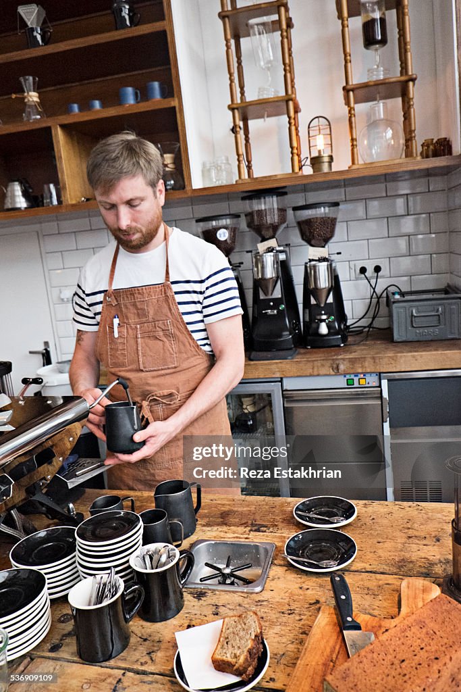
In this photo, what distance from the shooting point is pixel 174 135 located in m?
3.28

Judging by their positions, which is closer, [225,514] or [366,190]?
[225,514]

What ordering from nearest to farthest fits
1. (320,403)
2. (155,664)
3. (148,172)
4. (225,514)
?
(155,664) < (225,514) < (148,172) < (320,403)

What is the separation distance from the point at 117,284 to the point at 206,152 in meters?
1.44

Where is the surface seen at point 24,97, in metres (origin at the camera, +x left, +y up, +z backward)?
(1.24, 1.50, -3.33)

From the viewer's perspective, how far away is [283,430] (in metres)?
2.79

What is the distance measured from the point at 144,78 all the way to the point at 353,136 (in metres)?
1.30

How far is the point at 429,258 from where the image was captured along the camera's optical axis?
10.3 feet

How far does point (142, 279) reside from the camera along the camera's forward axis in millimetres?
2041

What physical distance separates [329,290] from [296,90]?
1247 millimetres

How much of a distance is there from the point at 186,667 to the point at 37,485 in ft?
2.03

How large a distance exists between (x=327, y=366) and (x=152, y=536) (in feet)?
5.38

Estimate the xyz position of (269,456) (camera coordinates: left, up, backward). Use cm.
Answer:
(-10, -27, -135)

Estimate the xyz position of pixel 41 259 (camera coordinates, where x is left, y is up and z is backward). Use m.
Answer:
(1.25, 0.57, -3.64)

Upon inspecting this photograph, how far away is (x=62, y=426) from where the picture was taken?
1.28 metres

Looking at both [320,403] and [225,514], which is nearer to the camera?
[225,514]

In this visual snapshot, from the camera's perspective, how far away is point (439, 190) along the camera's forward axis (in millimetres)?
3074

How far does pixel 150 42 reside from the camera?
2932 mm

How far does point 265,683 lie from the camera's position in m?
0.84

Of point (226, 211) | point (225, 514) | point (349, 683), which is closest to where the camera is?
point (349, 683)

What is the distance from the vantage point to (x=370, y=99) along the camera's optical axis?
116 inches

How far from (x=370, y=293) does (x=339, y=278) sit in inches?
7.8

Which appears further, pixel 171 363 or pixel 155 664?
pixel 171 363
